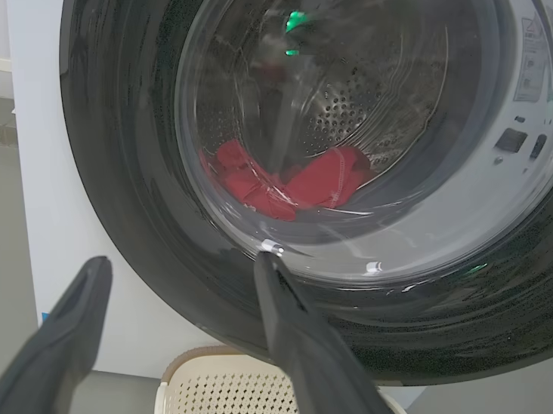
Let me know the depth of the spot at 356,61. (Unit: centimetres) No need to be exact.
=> The depth is 37 cm.
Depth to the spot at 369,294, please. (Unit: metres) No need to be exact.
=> 0.41 m, roughly.
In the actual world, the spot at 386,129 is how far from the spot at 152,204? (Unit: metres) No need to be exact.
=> Best guess: 0.26 m.
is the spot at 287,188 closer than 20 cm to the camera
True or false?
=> False.
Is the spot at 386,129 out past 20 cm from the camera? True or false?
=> True.
